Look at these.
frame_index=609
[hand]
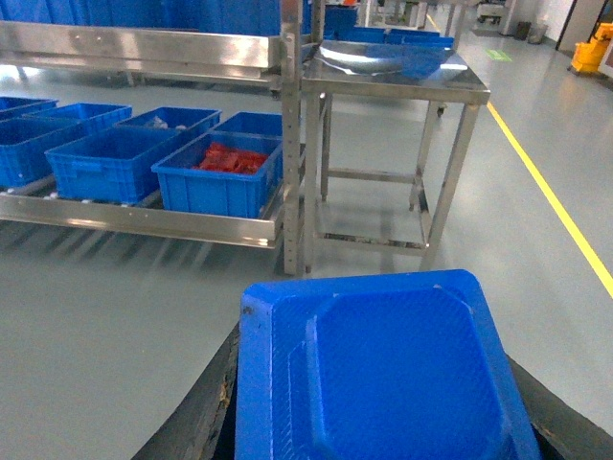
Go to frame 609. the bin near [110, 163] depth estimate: 129 cm
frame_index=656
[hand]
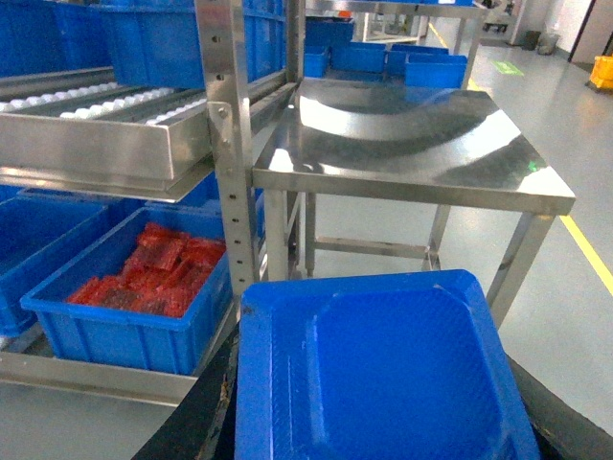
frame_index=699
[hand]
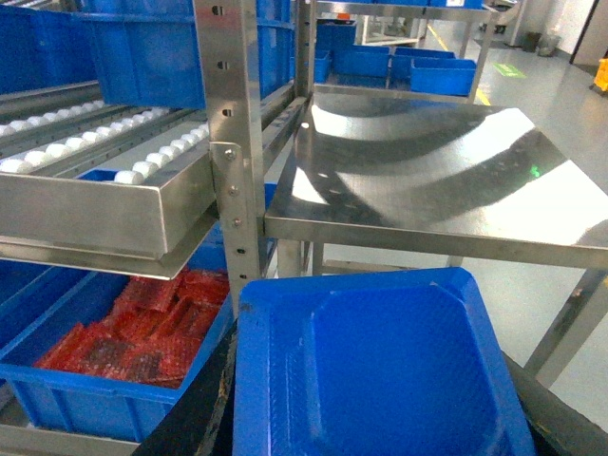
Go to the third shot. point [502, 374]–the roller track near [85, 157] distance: 63 cm
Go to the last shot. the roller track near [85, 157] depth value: 56 cm
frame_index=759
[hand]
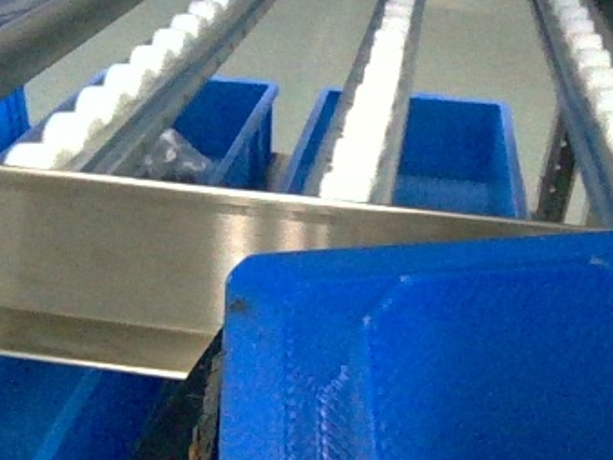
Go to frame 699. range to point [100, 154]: 59 cm
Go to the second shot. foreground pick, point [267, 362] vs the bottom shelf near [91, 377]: point [267, 362]
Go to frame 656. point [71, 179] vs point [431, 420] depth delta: 46 cm
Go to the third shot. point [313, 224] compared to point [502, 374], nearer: point [502, 374]
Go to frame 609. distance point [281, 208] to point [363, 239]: 35 cm
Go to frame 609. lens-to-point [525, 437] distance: 6 cm
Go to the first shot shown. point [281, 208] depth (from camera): 138 cm
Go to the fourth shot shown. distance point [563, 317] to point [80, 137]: 35 cm
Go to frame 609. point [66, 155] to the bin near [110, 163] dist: 16 cm
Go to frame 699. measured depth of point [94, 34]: 75 cm
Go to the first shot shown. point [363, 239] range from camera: 150 cm
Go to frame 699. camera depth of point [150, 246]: 36 cm
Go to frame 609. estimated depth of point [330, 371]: 6 cm
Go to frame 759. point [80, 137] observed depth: 38 cm
